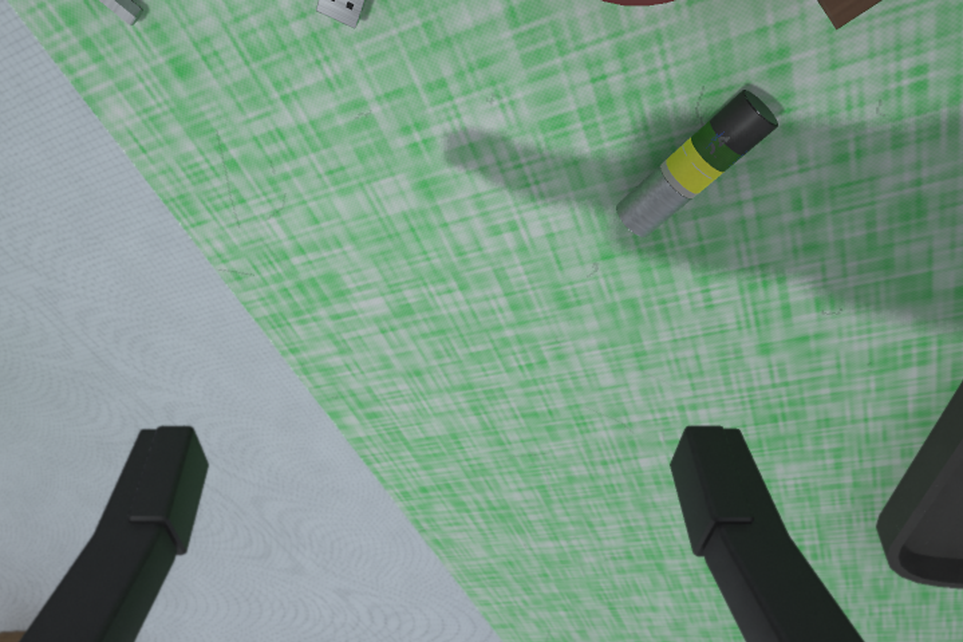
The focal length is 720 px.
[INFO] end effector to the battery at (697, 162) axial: 0.099 m
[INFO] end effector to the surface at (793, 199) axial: 0.106 m
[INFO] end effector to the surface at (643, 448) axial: 0.103 m
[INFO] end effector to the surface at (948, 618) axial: 0.073 m
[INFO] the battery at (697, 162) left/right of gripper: Right
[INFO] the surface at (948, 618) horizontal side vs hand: Right
